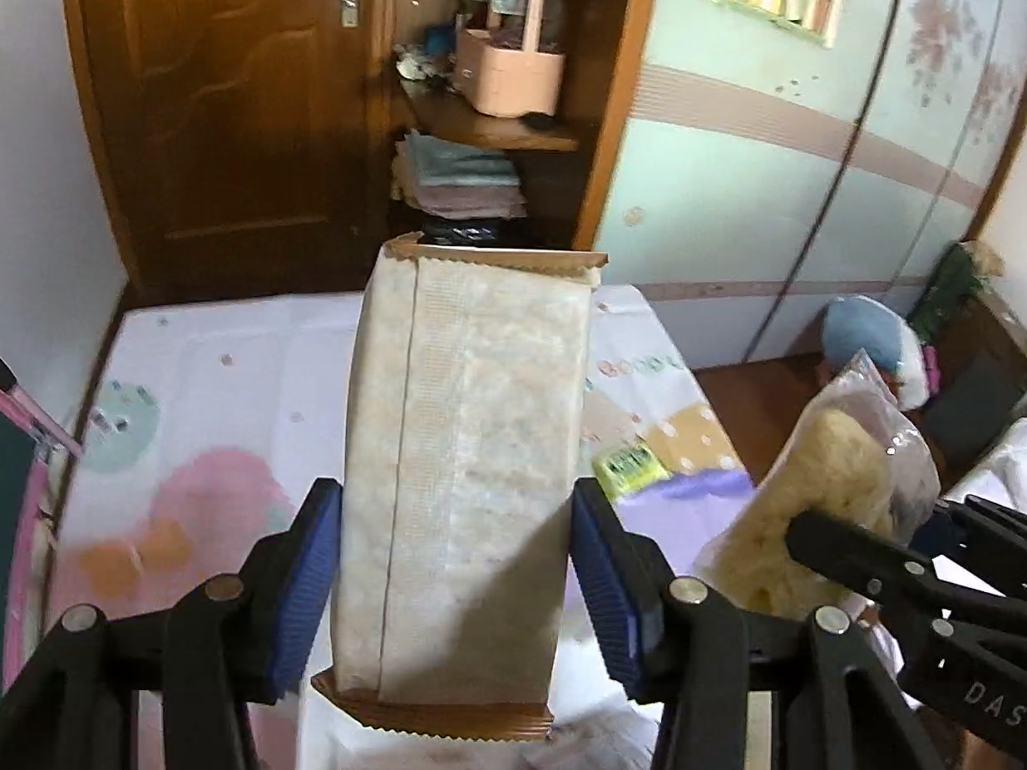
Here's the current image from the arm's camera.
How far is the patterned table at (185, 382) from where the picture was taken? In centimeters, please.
Around 48.2 centimeters
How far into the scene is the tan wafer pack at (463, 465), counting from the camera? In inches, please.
Around 4.4 inches
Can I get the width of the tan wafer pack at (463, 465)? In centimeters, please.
Around 5.1 centimeters
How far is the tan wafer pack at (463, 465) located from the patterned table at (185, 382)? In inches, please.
Around 18.2 inches
